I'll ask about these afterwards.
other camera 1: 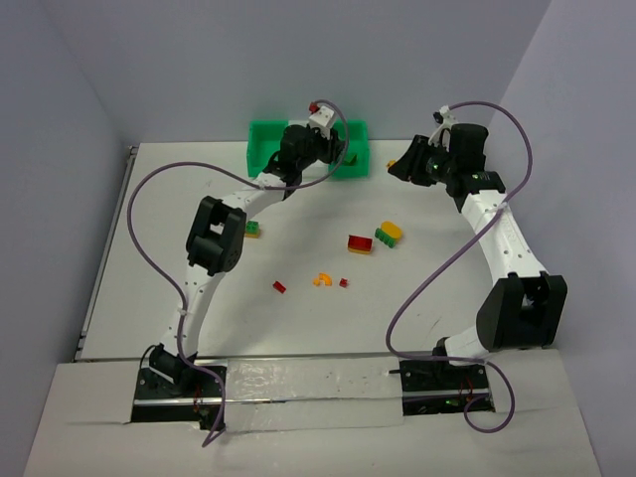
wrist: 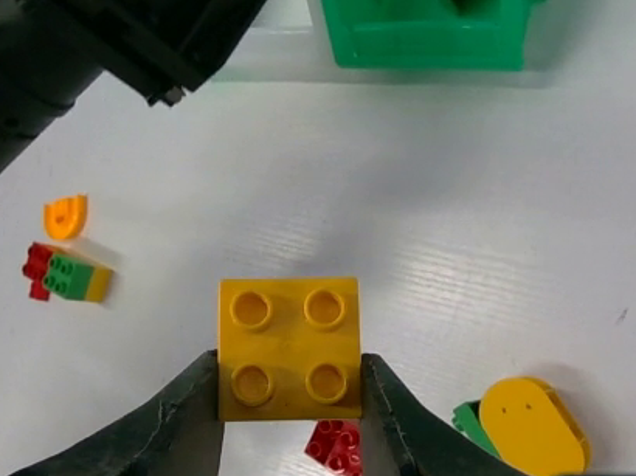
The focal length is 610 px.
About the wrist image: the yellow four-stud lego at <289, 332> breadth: 3.1 cm
